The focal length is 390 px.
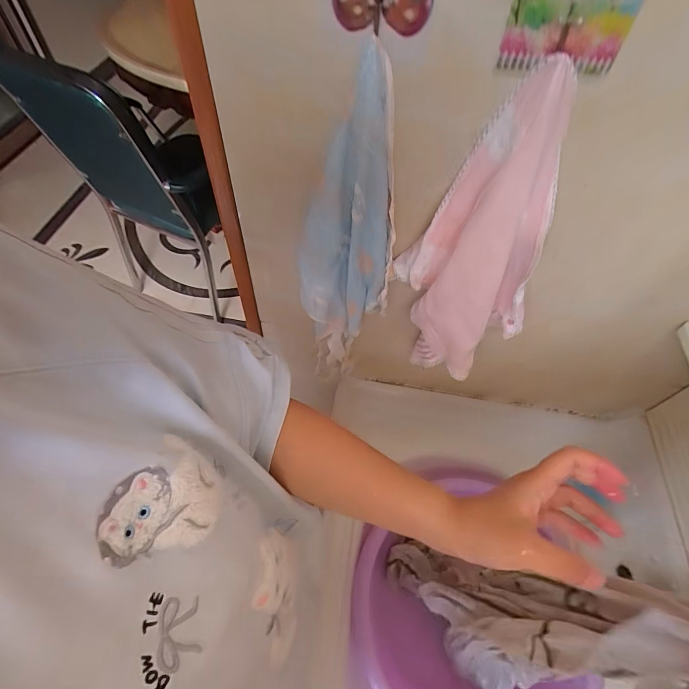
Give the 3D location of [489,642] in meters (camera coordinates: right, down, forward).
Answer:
(0.174, 0.358, 0.469)

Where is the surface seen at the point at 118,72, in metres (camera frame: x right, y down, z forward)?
(-0.782, -0.942, 1.355)

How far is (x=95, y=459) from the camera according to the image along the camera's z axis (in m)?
0.190

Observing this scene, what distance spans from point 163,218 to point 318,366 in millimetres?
1027

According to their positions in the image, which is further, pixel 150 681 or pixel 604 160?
pixel 604 160

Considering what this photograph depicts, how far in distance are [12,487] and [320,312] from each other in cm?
30.3

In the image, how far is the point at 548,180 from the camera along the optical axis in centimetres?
31.0

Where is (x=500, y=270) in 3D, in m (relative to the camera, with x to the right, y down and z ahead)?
(0.146, -0.070, 0.366)

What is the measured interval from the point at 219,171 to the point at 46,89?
34.99 inches

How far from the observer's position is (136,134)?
0.951 meters

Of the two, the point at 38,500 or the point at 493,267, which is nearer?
the point at 38,500

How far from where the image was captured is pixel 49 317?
184mm

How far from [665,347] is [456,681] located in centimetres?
52.4

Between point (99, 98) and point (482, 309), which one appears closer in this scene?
point (482, 309)

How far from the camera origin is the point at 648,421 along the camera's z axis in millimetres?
610

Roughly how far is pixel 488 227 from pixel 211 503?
30.6cm

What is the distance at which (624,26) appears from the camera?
0.244m

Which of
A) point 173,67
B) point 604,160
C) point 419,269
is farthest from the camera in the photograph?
point 173,67

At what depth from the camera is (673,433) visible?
559mm

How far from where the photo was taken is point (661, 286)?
1.324 feet

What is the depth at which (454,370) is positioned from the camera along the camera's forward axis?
47.5 cm

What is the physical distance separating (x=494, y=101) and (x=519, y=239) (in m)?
0.120

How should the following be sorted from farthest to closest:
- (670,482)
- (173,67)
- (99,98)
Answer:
1. (173,67)
2. (99,98)
3. (670,482)
